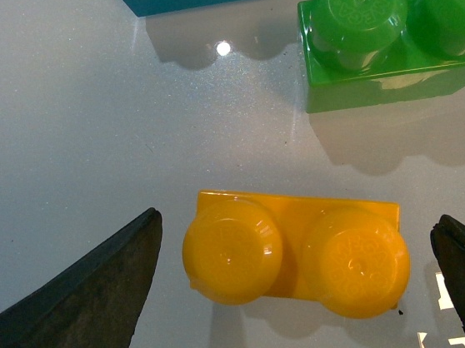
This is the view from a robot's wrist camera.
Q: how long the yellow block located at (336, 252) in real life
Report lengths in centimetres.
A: 5.5 centimetres
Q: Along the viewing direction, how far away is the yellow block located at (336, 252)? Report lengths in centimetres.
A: 7.8 centimetres
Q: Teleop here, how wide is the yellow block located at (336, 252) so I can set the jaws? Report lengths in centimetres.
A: 2.9 centimetres
